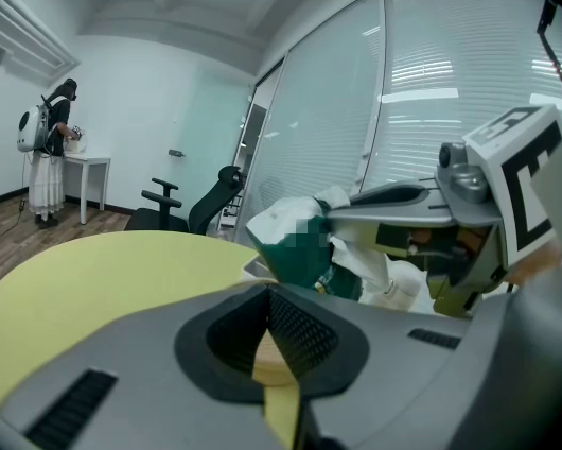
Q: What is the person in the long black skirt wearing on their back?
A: The skirt is white; they wear a white backpack.
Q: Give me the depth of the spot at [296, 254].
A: 5 in
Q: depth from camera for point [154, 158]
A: 55 in
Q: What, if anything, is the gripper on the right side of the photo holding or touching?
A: It seems to be holding a dark green and white item that looks like a soft package.
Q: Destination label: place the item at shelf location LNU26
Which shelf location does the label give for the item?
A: LNU26
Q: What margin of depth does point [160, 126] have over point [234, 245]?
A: 29 in
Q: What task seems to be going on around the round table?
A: Grippers seem to be handling a green and white item at the table.
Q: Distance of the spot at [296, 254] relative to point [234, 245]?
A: 18 in
